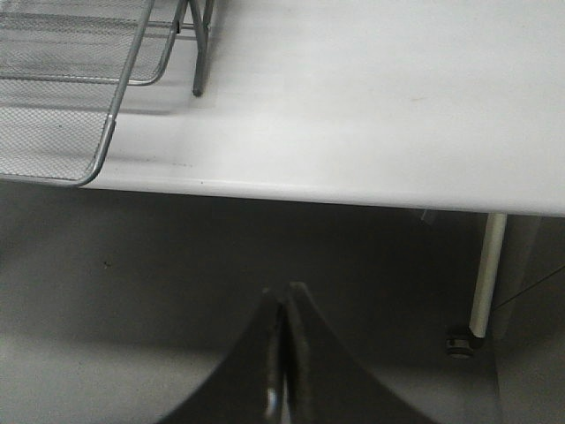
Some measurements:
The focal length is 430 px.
<question>What's the distance to pixel <290, 142> from the camera position? I need it in inches. Digits only.</question>
<answer>18</answer>
<question>Now find how far pixel <388, 354> is from pixel <358, 143>. I need it in inches. Digits only.</question>
<answer>31</answer>
<question>Pixel <290, 142> to pixel <396, 376>, how far? I need it in inches. Digits only.</question>
<answer>32</answer>
